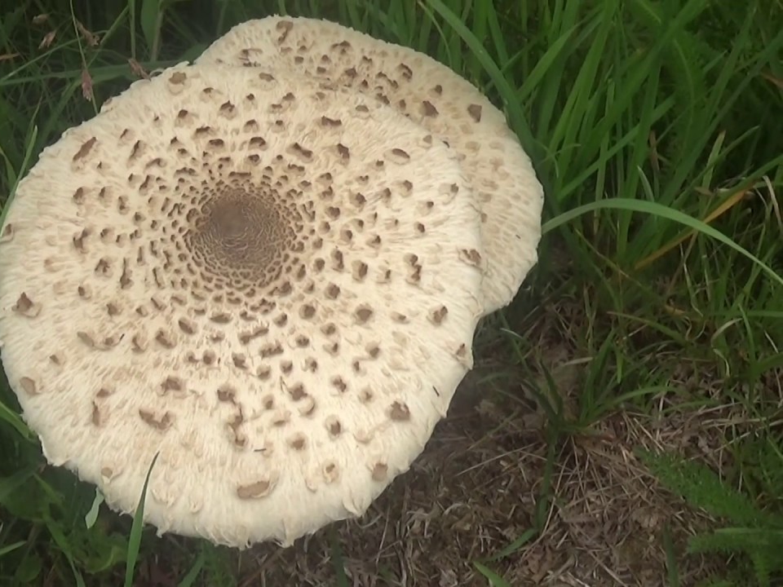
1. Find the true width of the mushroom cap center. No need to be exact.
Around 0.04m, I'd say.
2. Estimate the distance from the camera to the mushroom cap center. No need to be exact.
Somewhere near 0.49m.
